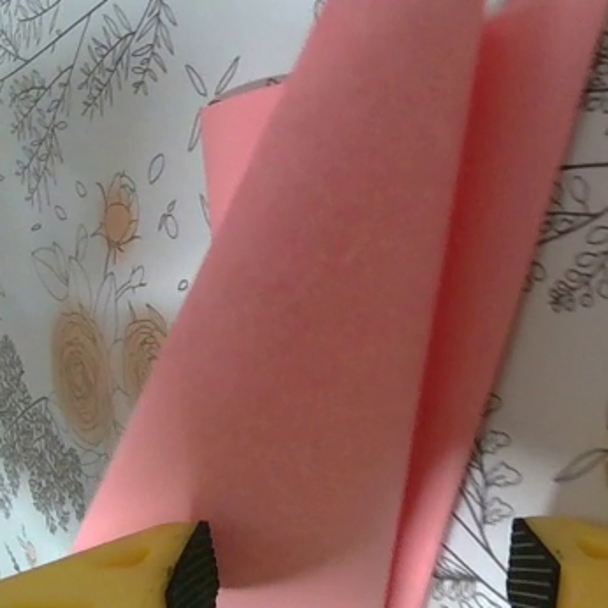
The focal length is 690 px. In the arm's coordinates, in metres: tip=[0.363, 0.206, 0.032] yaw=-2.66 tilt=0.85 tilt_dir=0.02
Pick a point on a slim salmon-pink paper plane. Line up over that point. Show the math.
Slim salmon-pink paper plane: pixel (304, 420)
Where the gripper would land: (439, 514)
Offset right in the image ≈ -0.012 m
Offset up in the image ≈ 0.016 m
Image right, in the arm's axes = (cos(yaw), sin(yaw)) = (cos(-2.66), sin(-2.66)) = (-0.886, -0.463)
Image up, in the arm's axes = (-sin(yaw), cos(yaw)) = (0.463, -0.886)
Move = offset right * image right + offset up * image up = -0.012 * (-0.886, -0.463) + 0.016 * (0.463, -0.886) = (0.018, -0.009) m
Target = tip + move = (0.363, 0.206) + (0.018, -0.009) = (0.381, 0.197) m
Distance to move = sqrt(0.018^2 + (-0.009)^2) = 0.02012 m
Lined up before moving (within 0.02 m)? 0.02012 >= 0.02, so no
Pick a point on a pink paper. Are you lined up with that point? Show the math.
Pink paper: pixel (538, 43)
Where the gripper would land: (439, 514)
Offset right in the image ≈ 0.017 m
Offset up in the image ≈ 0.067 m
Image right, in the arm's axes = (cos(yaw), sin(yaw)) = (cos(-2.66), sin(-2.66)) = (-0.886, -0.463)
Image up, in the arm's axes = (-sin(yaw), cos(yaw)) = (0.463, -0.886)
Move = offset right * image right + offset up * image up = 0.017 * (-0.886, -0.463) + 0.067 * (0.463, -0.886) = (0.016, -0.067) m
Target = tip + move = (0.363, 0.206) + (0.016, -0.067) = (0.379, 0.139) m
Distance to move = sqrt(0.016^2 + (-0.067)^2) = 0.069 m
Lined up (within 0.02 m)? 0.069 >= 0.02, so no
